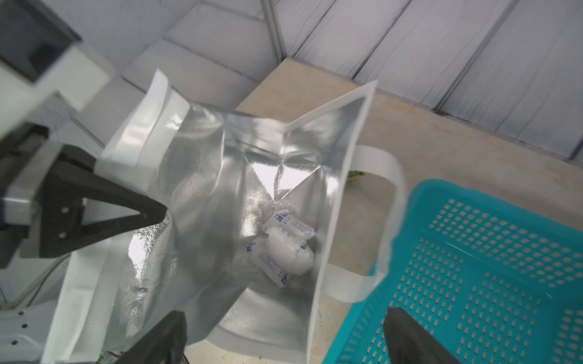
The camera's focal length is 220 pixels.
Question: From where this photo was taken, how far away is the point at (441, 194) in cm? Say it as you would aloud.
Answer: Thirty-one centimetres.

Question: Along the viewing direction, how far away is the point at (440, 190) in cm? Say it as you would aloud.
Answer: Thirty-one centimetres.

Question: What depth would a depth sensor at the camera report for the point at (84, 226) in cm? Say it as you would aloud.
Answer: Fourteen centimetres.

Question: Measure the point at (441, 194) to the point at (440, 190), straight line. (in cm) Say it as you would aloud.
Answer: One centimetre.

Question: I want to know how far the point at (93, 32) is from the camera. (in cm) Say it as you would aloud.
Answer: Forty-two centimetres.

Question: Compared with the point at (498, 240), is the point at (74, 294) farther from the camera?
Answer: No.

